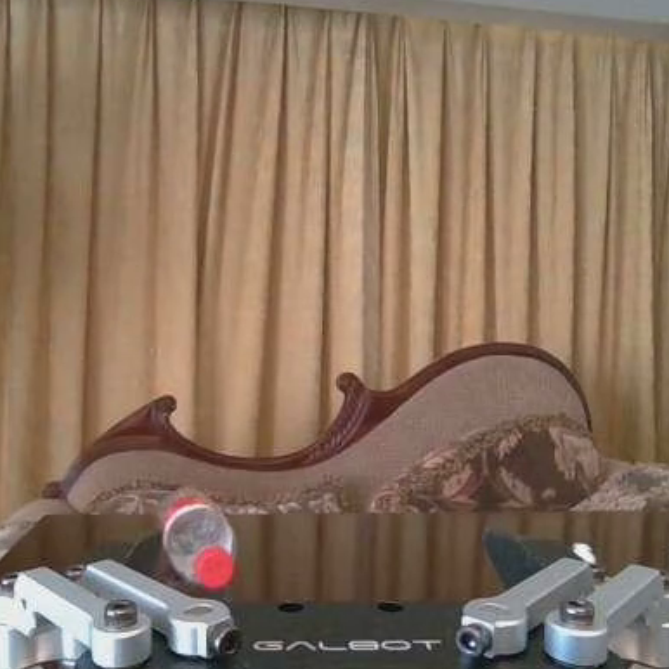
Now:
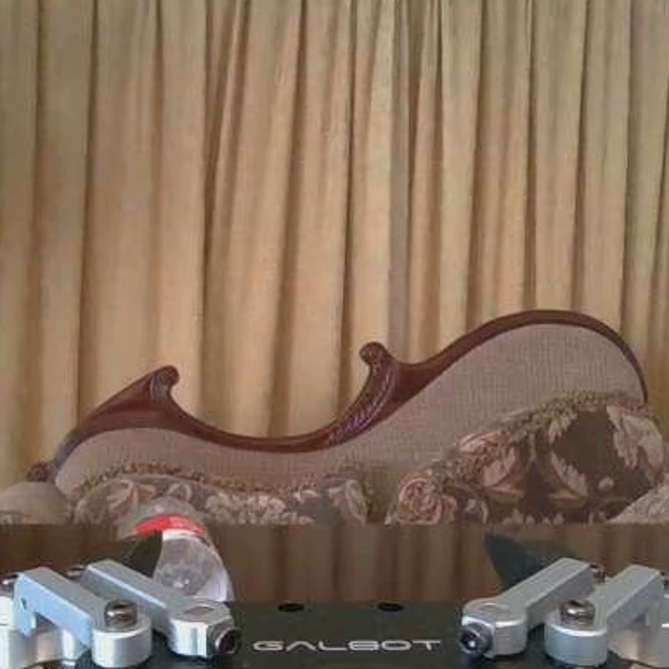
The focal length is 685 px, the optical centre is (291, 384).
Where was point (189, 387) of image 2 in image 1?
[184, 413]
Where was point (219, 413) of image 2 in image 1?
[211, 436]
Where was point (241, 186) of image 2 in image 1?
[230, 233]
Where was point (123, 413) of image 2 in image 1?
[126, 437]
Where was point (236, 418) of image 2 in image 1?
[227, 441]
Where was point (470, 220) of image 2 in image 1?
[435, 262]
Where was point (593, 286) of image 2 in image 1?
[547, 319]
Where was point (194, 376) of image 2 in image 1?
[189, 404]
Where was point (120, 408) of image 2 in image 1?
[123, 433]
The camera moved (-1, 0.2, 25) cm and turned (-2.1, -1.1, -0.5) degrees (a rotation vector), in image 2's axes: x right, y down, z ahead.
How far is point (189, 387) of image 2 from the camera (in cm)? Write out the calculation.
Same point in image 1: (184, 413)
Lens distortion: small
With the camera's turn undone = (184, 413) rotated by (2.1, 1.1, 0.5) degrees = (197, 387)
Disparity in x = 197 - 189 = 8 px, too small to triangulate
Depth ≈ 227.0 cm
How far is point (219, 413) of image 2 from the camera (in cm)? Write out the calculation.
Same point in image 1: (211, 436)
Lens distortion: small
With the camera's turn undone = (211, 436) rotated by (2.1, 1.1, 0.5) degrees = (224, 410)
Disparity in x = 224 - 219 = 5 px, too small to triangulate
Depth ≈ 235.3 cm
